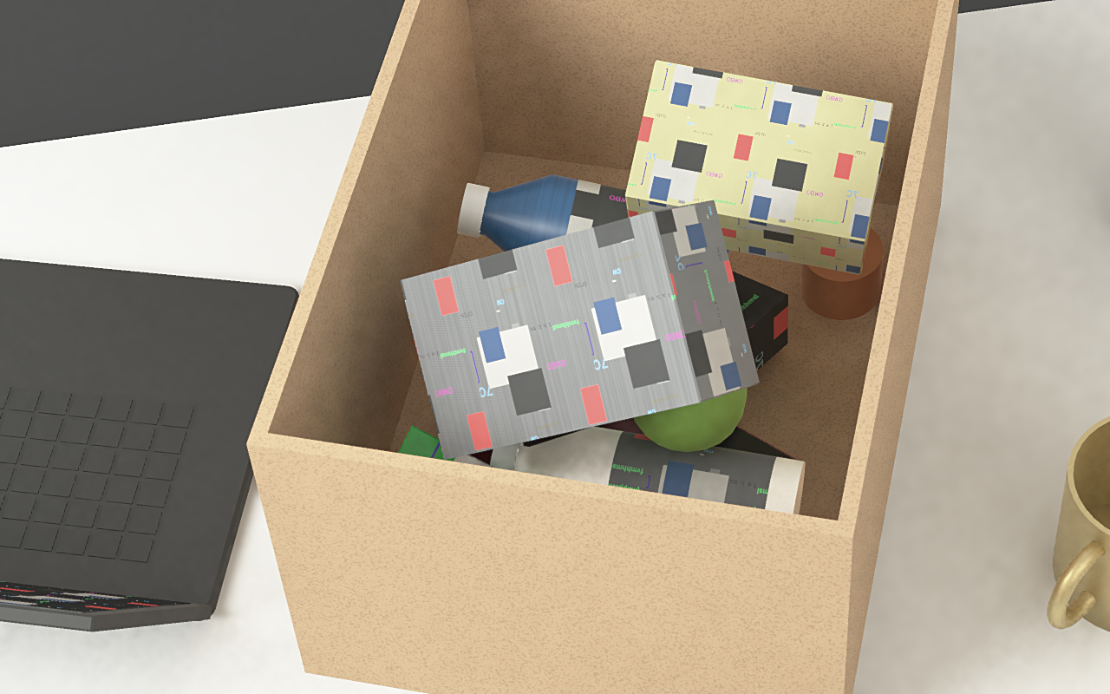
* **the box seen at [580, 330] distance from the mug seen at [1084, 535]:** 0.3 m
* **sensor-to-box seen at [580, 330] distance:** 1.3 m
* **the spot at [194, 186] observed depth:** 1.7 m
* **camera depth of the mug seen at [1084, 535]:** 1.4 m
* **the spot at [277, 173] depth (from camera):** 1.7 m
